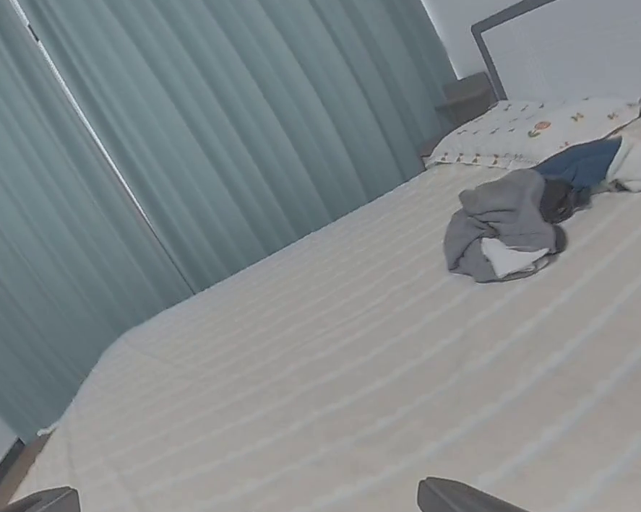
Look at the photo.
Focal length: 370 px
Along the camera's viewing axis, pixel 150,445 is 61 cm out.
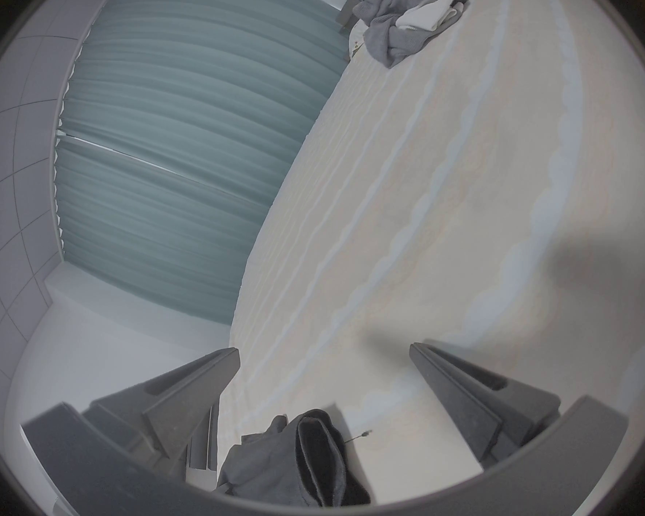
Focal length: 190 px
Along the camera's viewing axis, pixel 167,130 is 97 cm out.
